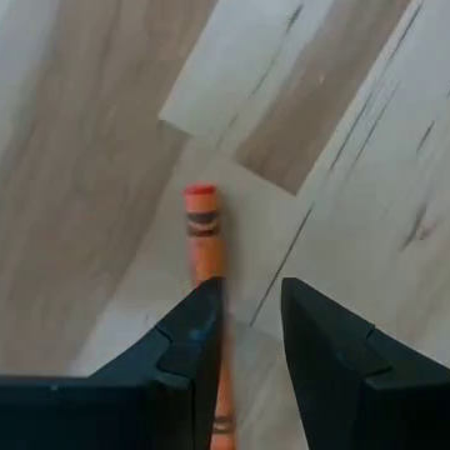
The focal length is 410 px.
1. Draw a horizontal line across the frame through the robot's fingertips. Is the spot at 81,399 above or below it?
Below.
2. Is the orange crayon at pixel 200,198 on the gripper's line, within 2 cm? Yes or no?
No.
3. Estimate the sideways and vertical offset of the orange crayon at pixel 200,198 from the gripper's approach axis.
Left: 0.015 m / up: 0.026 m.
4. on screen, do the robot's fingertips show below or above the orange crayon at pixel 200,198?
Below.
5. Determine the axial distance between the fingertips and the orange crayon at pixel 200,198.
Around 0.007 m.
